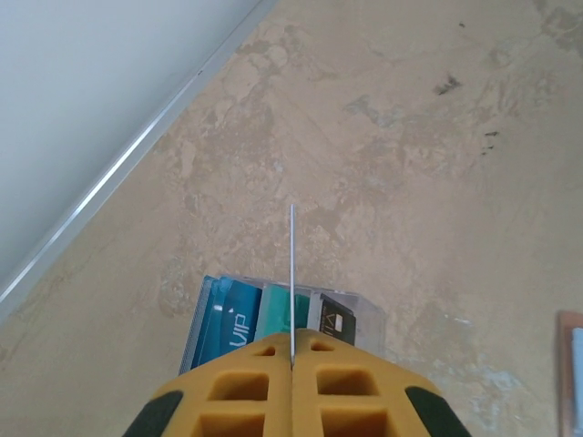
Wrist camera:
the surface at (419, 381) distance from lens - 0.065m
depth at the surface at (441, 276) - 0.285m
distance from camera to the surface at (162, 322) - 0.311m
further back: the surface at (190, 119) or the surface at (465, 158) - the surface at (190, 119)
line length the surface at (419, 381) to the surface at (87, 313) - 0.344m
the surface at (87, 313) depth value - 0.330m
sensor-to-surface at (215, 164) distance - 0.384m
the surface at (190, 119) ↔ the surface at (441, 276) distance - 0.322m
